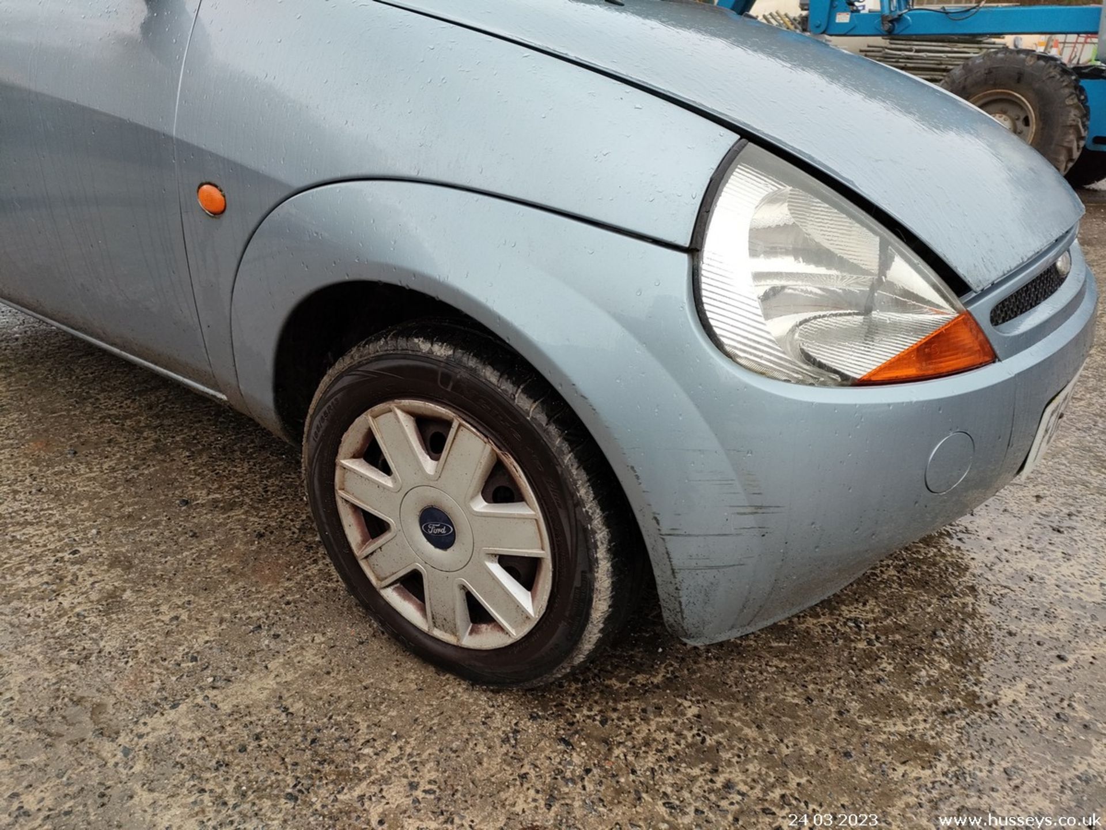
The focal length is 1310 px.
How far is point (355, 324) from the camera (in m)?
1.972
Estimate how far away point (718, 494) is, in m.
1.607
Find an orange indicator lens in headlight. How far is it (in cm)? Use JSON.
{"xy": [938, 354], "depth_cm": 162.6}
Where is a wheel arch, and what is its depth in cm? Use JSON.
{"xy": [467, 287], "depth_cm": 163.3}
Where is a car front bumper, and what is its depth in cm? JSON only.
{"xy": [840, 465], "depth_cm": 159.3}
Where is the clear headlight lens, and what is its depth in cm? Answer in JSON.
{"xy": [823, 287], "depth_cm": 162.9}
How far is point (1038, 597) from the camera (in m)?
2.179
